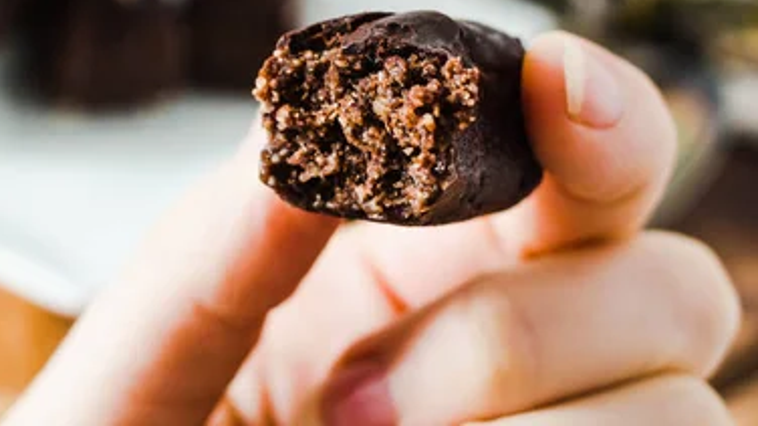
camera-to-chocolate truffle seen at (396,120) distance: 23.7 cm.
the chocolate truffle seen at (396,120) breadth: 3.2 cm.
